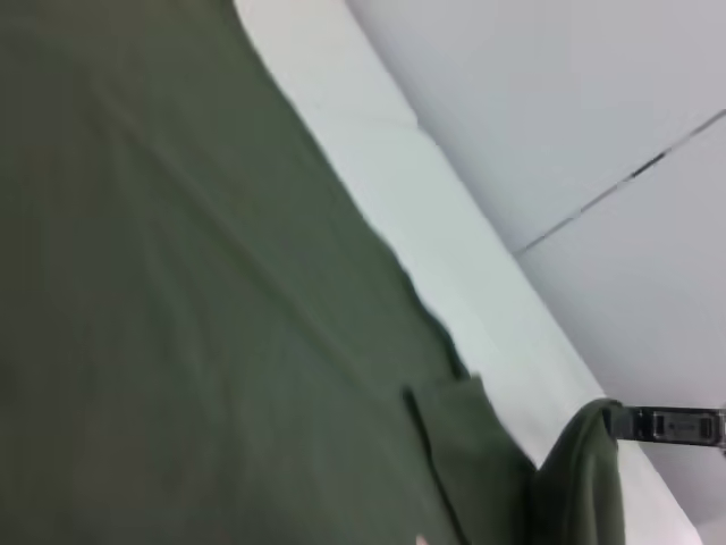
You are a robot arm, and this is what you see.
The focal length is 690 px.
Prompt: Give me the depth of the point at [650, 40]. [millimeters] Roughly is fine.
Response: 813 millimetres.

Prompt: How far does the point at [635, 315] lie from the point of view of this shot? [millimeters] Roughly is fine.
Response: 861 millimetres.

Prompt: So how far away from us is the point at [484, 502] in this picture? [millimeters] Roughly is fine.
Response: 466 millimetres.

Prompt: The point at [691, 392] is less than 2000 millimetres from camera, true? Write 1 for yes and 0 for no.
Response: 1

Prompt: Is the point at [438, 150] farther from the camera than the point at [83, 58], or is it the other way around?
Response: The point at [438, 150].

